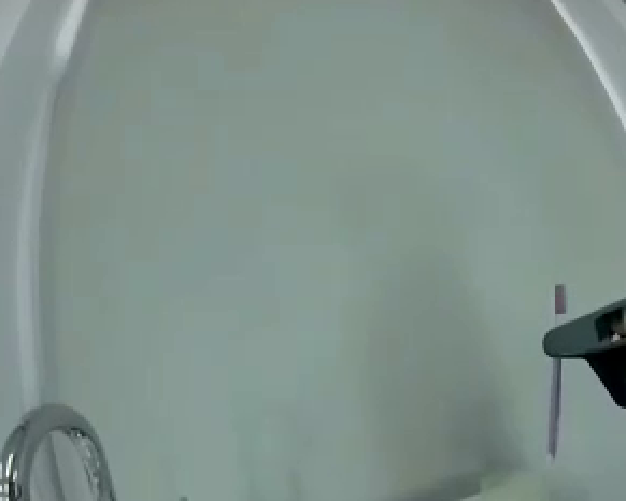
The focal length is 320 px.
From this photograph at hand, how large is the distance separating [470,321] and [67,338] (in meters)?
0.69

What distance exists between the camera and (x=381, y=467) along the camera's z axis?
0.42 metres

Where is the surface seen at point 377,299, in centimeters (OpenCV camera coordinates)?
(10.6, 7.8, 52.6)

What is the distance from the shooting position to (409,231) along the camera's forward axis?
0.58 meters

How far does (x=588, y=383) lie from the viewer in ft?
1.64

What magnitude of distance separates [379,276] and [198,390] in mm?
345

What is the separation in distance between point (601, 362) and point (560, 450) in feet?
1.36

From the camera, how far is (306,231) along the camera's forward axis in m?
0.56

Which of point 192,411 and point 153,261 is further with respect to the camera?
point 153,261

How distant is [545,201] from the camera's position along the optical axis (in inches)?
25.41

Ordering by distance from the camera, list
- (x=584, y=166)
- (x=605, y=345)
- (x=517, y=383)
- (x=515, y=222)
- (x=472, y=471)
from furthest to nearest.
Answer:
(x=584, y=166) > (x=515, y=222) > (x=517, y=383) > (x=472, y=471) > (x=605, y=345)

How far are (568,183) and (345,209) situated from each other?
21.97 inches

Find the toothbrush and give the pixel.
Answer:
(556, 381)

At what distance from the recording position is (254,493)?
1.279ft

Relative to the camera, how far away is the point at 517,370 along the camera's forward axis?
0.50m

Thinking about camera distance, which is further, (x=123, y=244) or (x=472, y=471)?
(x=123, y=244)

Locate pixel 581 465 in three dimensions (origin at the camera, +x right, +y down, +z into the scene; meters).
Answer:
(0.557, 0.391, 0.434)

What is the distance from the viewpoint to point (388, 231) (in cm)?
57.5
